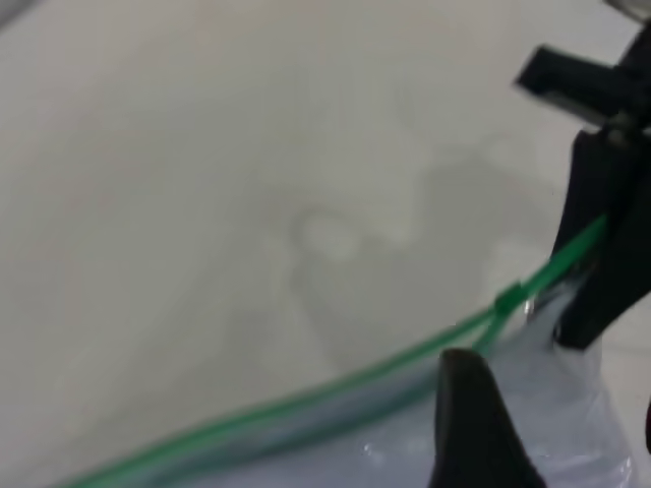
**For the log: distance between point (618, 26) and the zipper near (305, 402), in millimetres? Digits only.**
521

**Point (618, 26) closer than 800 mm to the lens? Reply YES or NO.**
YES.

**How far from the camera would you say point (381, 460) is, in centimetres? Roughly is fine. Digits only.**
34

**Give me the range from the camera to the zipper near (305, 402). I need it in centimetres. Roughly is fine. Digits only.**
35

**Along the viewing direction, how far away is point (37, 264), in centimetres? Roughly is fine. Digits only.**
34

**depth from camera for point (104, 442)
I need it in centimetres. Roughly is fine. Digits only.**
31

